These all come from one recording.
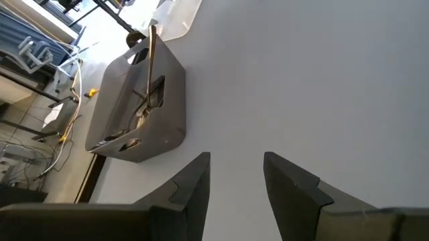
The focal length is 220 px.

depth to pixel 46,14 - 3.3 m.
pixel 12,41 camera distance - 3.0 m.
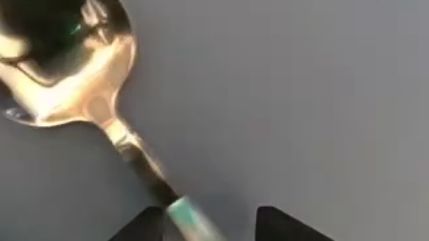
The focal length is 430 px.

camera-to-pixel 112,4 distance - 0.1 m.
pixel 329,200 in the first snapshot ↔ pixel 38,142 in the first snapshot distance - 3.6 m.
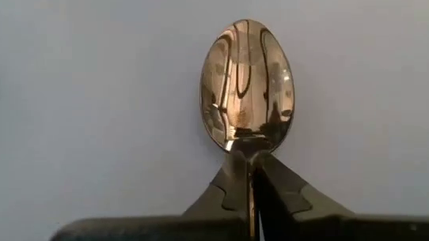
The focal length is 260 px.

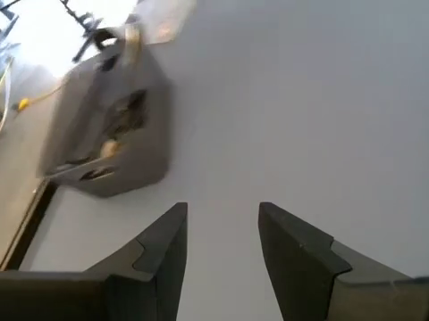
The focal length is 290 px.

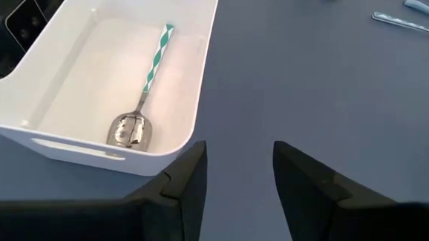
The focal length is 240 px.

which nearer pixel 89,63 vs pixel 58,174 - Pixel 58,174.
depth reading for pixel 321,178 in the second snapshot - 0.1 m.
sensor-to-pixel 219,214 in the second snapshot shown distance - 0.1 m.
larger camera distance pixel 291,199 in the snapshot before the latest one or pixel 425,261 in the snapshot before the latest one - Pixel 291,199 in the snapshot before the latest one.
